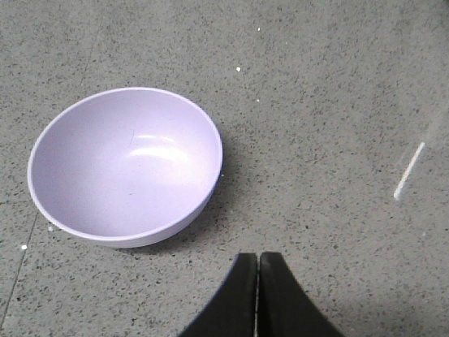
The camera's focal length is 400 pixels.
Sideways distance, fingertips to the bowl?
Left by 4.4 inches
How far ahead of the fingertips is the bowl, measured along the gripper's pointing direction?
Approximately 8.8 inches
